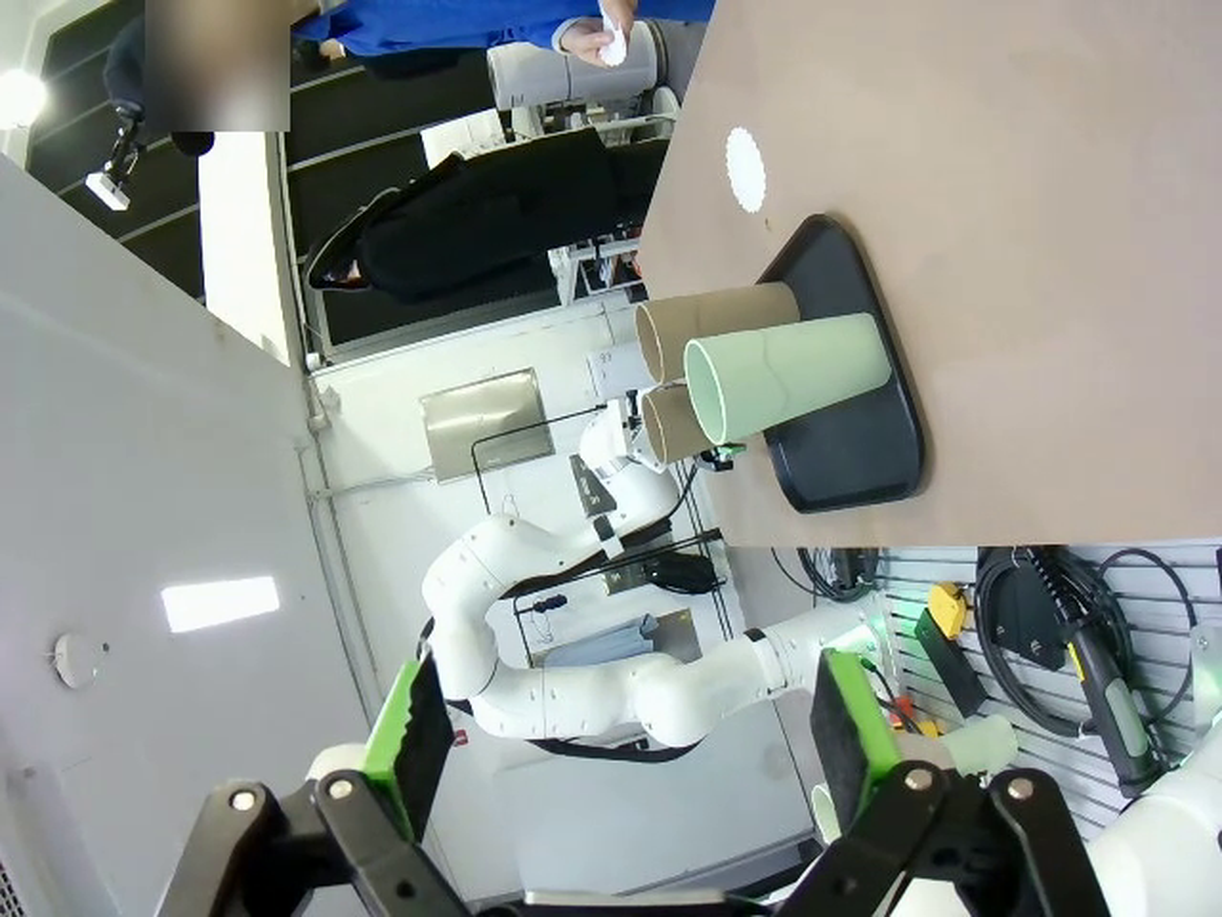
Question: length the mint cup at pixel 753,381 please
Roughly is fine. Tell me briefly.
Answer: It comes to about 166 mm.

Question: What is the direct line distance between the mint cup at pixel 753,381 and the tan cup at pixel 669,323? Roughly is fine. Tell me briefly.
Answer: 169 mm or so.

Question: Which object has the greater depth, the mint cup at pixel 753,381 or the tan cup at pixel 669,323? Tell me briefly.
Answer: The tan cup is the more distant one.

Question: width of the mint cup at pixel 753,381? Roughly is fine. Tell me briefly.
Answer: It measures about 70 mm.

